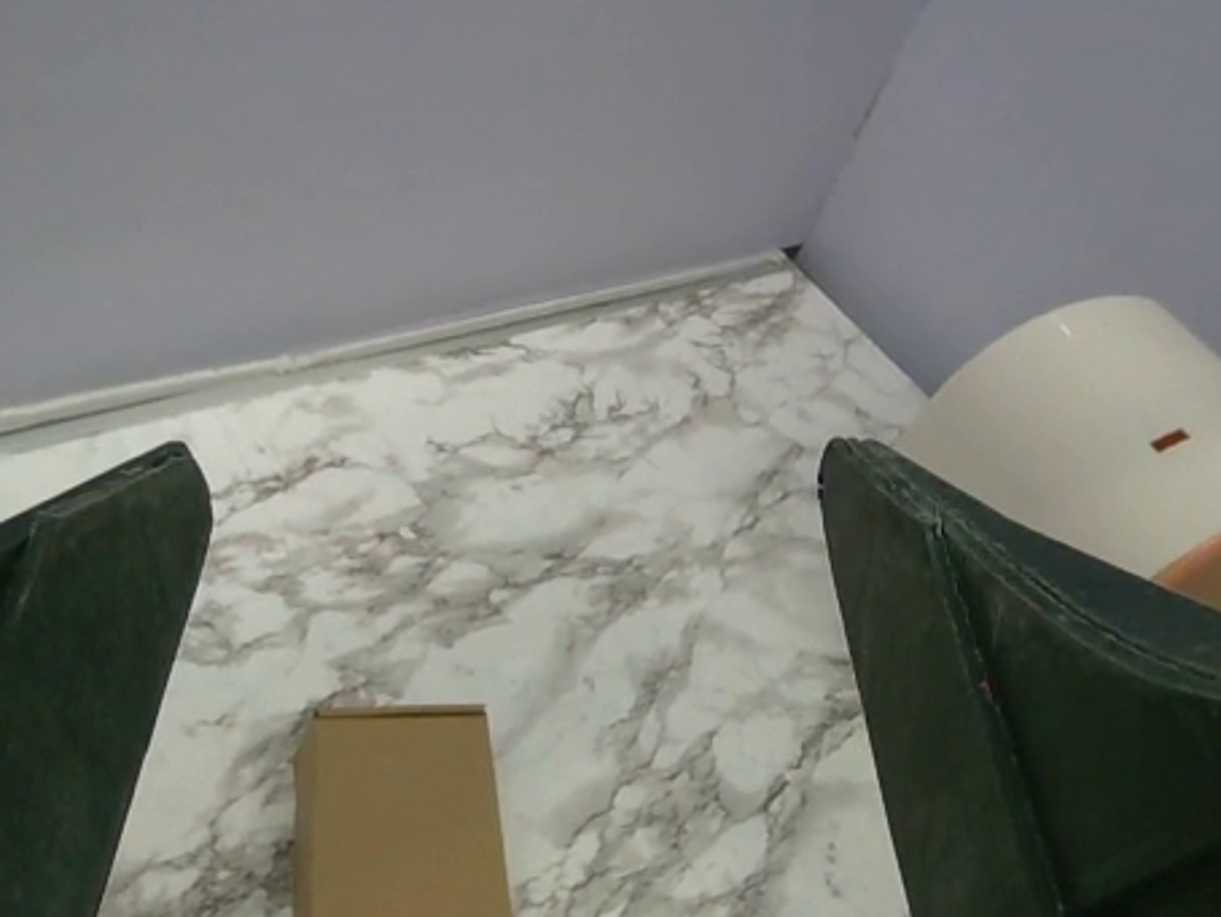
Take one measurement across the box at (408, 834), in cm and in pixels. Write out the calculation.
True span: about 9.7 cm
Edges: (297, 834), (498, 834)
Apparent span = 498 - 297 = 201 px
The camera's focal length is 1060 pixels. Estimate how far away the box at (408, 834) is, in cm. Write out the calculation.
Distance = focal length * true span / apparent span = 1060 * 9.7 / 201 = 51.2 cm
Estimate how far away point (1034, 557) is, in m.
0.098
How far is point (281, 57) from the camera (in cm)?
62.0
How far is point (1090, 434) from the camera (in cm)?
60.1
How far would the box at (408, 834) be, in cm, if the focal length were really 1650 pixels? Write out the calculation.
Distance = focal length * true span / apparent span = 1650 * 9.7 / 201 = 79.6 cm
